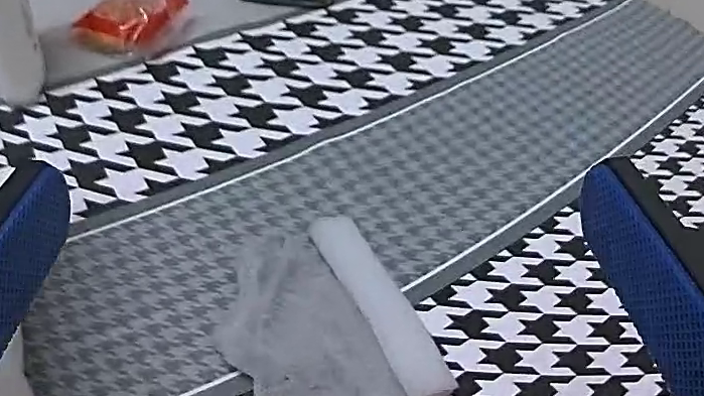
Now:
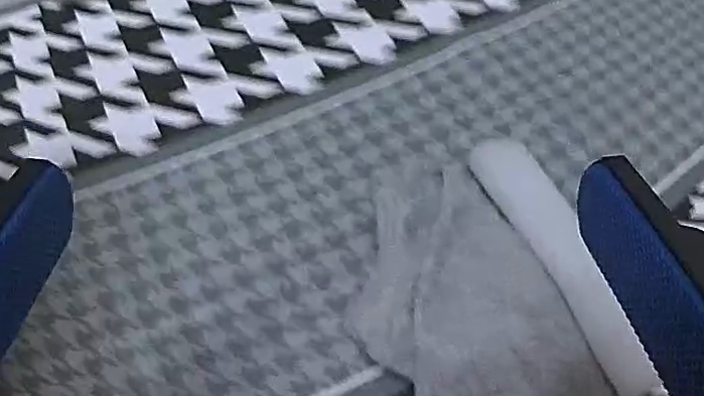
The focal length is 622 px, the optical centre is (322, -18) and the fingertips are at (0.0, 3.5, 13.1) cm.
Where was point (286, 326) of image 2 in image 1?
[172, 343]
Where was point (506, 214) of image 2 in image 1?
[333, 269]
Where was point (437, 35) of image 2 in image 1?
[299, 137]
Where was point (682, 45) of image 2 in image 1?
[506, 140]
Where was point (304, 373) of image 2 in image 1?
[184, 375]
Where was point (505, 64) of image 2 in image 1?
[349, 160]
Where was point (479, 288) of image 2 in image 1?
[309, 319]
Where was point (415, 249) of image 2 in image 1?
[265, 292]
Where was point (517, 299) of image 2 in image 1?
[335, 327]
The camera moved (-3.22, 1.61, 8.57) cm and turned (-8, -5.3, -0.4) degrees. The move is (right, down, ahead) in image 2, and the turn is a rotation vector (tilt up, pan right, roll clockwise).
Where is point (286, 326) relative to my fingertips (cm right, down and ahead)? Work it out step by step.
Same point in image 1: (172, 343)
Lens distortion: too large to triangulate
Depth by eye ≈ 17.0 cm
Right of the camera ≈ -1.1 cm
Down from the camera ≈ 10.6 cm
Offset = (right, down, depth) - fingertips = (-1.1, 10.6, 17.0) - (0.0, 3.5, 13.1) = (-1.1, 7.1, 3.9) cm
Between the fingers? no
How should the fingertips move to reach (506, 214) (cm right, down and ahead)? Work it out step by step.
Same point in image 1: (333, 269)
Lens distortion: too large to triangulate
Depth by eye ≈ 19.1 cm
Right of the camera ≈ 6.1 cm
Down from the camera ≈ 7.7 cm
Offset = (right, down, depth) - fingertips = (6.1, 7.7, 19.1) - (0.0, 3.5, 13.1) = (6.1, 4.2, 6.0) cm
Between the fingers? no
